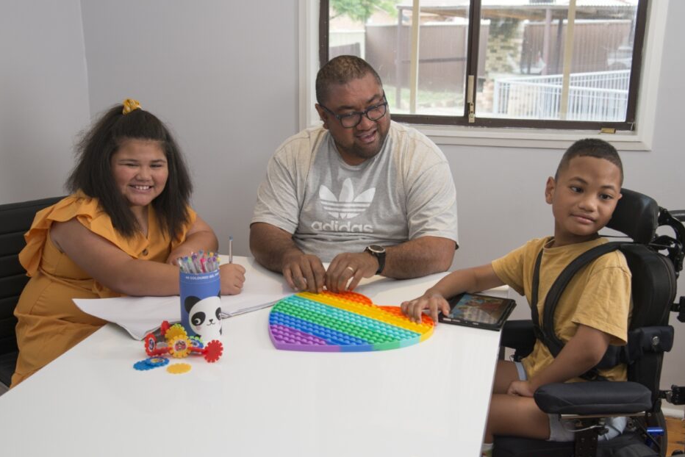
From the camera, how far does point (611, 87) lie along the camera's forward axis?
2.45m

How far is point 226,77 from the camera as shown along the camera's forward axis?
2724mm

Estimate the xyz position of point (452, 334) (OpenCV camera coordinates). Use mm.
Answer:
(234, 226, 1353)

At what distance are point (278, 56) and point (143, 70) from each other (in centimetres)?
63

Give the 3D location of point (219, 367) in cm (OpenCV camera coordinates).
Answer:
(-23, 26, 119)

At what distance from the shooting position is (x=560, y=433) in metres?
1.35

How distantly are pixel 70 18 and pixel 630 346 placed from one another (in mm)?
2530

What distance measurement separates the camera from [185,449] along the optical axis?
36.7 inches

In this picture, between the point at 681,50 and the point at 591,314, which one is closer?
the point at 591,314

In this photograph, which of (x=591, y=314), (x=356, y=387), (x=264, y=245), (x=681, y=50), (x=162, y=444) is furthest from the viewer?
(x=681, y=50)

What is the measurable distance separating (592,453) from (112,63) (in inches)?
97.2

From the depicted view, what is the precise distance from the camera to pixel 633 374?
1.42 meters

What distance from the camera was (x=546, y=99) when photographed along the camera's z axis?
2.53 metres

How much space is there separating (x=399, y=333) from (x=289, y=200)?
0.81 metres

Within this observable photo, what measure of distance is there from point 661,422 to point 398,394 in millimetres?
721

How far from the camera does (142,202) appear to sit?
175cm

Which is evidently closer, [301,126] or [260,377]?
[260,377]

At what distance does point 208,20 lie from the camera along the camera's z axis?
8.84 ft

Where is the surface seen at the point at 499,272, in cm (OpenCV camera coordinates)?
(41, 11, 165)

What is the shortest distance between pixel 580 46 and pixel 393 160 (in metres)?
1.01

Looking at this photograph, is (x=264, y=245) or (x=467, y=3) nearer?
(x=264, y=245)

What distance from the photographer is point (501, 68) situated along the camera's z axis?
2.55m

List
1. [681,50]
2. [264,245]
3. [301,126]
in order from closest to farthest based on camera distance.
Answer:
[264,245]
[681,50]
[301,126]
